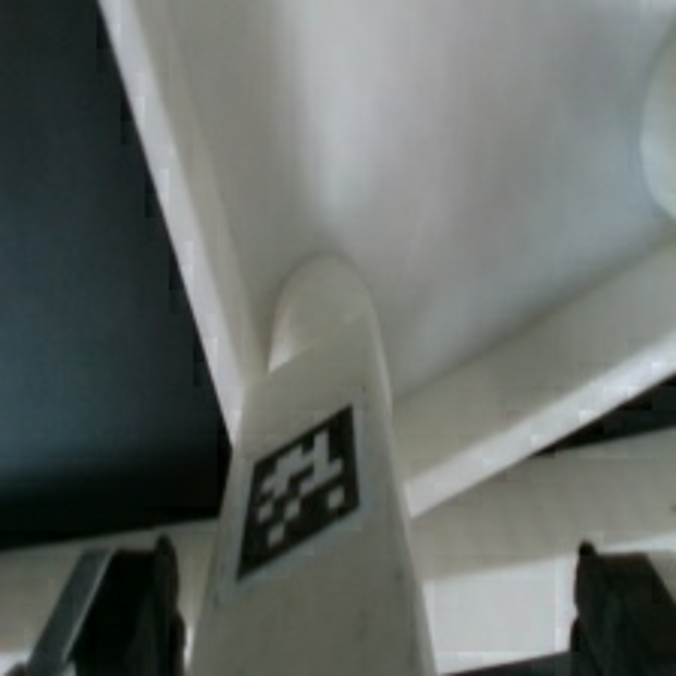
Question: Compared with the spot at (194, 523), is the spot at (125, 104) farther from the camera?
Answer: no

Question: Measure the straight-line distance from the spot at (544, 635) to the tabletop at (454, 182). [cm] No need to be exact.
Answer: roughly 8 cm

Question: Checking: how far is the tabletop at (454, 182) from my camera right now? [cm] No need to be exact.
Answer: roughly 14 cm

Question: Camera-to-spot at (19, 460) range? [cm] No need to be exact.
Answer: roughly 15 cm

